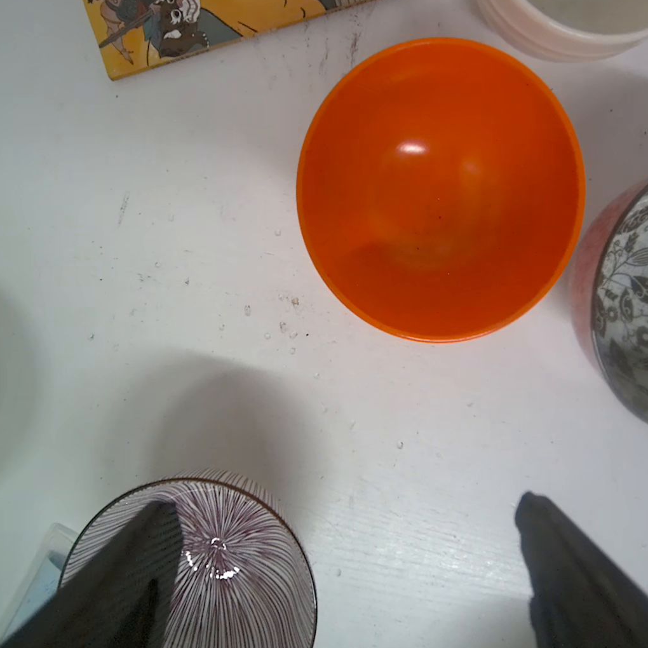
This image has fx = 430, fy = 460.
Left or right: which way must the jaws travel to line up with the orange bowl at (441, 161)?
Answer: Right for the orange bowl at (441, 161).
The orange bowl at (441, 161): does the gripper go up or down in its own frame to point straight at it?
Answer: It's up.
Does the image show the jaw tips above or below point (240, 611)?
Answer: The jaw tips appear above point (240, 611) in the image.
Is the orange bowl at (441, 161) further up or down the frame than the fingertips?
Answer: The orange bowl at (441, 161) is further up in the frame.
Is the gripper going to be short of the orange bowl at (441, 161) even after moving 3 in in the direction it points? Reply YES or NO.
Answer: YES.
